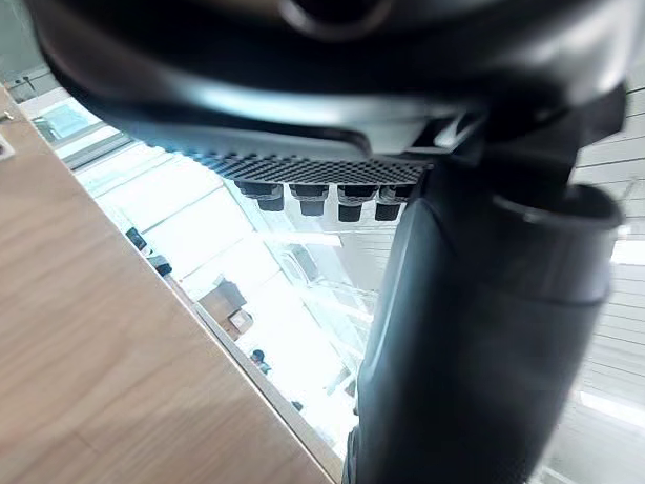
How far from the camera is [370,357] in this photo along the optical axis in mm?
62

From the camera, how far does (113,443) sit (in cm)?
18.4

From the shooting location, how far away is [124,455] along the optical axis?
0.185 metres

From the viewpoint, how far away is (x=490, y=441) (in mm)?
46

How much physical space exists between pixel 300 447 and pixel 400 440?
20.8cm

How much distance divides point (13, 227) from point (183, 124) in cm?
20.7

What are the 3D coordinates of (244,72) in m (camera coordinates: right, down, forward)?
(-0.010, -0.023, 0.043)

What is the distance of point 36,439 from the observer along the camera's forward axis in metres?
0.171

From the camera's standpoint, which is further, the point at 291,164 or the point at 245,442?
the point at 245,442

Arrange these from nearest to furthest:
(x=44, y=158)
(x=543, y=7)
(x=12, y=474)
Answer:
(x=543, y=7) < (x=12, y=474) < (x=44, y=158)

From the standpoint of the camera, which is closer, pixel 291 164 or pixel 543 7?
pixel 543 7

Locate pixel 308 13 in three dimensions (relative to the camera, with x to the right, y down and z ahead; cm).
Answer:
(-0.2, -2.7, 3.9)

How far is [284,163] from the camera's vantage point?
0.071m

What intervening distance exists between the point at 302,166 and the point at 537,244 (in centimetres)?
4.9

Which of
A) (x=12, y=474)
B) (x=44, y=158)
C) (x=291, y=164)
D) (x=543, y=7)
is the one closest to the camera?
(x=543, y=7)

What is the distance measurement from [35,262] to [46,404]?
0.081 meters

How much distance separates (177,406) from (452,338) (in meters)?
0.212

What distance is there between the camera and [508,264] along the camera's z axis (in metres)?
0.039

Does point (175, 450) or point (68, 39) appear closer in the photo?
point (68, 39)

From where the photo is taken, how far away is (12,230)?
0.186 metres

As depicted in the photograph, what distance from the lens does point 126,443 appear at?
18.7cm

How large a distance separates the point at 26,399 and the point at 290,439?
0.158m

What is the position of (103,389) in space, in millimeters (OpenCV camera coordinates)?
(-130, 88, 187)
